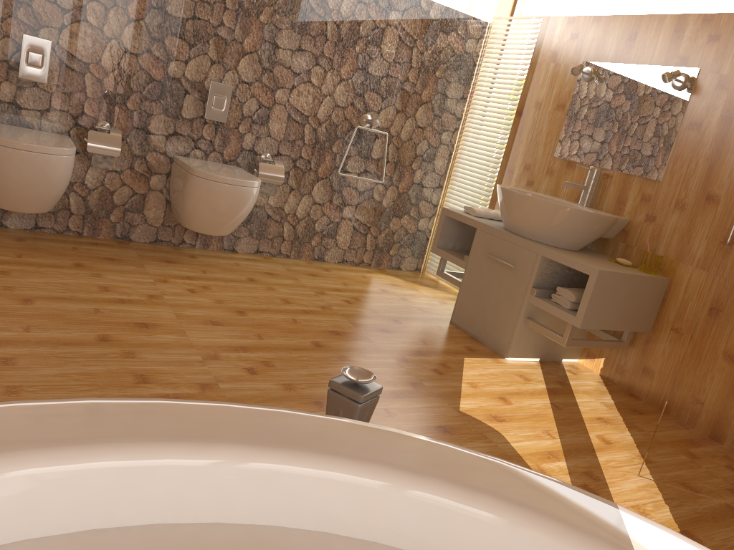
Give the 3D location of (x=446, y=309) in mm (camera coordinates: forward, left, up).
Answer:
(3689, -460, -202)

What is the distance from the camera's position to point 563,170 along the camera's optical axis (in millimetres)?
3505

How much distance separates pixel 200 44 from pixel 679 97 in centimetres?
237

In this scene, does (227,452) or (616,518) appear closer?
(227,452)

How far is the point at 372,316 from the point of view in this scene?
10.5 ft

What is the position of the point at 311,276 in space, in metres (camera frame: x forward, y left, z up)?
(3.69, 0.32, -0.01)

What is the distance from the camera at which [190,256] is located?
347cm

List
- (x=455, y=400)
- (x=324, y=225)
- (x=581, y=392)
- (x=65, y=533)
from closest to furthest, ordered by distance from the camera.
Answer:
(x=65, y=533)
(x=455, y=400)
(x=581, y=392)
(x=324, y=225)

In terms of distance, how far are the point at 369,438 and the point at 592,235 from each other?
2.73 m

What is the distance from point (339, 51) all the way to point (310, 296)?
146 cm

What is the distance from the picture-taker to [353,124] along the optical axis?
3859mm

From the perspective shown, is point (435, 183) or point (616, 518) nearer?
point (616, 518)

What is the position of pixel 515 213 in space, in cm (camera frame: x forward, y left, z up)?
(310, -72, 30)

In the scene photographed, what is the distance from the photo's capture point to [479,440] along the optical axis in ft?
7.02

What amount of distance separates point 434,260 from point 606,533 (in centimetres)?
398

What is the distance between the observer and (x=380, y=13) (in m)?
3.72

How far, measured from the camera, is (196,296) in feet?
9.40

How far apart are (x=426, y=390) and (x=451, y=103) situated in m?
2.33

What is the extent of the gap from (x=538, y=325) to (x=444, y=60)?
76.5 inches

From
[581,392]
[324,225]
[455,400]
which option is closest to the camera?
[455,400]

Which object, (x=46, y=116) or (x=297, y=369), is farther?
(x=46, y=116)

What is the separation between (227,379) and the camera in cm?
212

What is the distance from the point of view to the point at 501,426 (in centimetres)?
230
